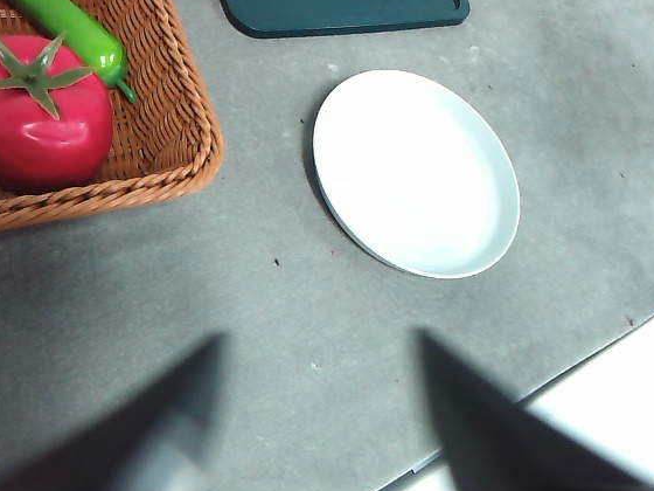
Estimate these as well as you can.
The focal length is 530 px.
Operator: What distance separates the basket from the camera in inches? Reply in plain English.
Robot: The basket appears at a camera distance of 13 in.
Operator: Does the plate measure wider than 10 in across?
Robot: no
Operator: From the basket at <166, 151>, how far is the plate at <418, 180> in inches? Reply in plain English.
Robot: Straight-line distance, the basket at <166, 151> to the plate at <418, 180>: 8 in.
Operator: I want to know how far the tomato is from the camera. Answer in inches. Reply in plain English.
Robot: Seen from the camera, the tomato lies at a depth of 10 in.
